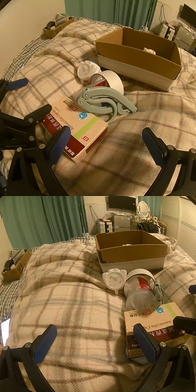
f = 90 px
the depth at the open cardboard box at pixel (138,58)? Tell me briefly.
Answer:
It's about 7.0 inches away.
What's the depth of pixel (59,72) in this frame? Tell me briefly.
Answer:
That's 8.1 inches.
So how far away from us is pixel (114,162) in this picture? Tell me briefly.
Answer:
Somewhere near 3.8 inches.
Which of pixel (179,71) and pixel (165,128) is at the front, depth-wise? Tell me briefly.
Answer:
I'd say pixel (165,128).
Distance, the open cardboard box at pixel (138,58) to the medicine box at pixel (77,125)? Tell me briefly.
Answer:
Roughly 7.1 inches.
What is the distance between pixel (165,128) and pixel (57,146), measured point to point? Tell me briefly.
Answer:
About 5.5 inches apart.
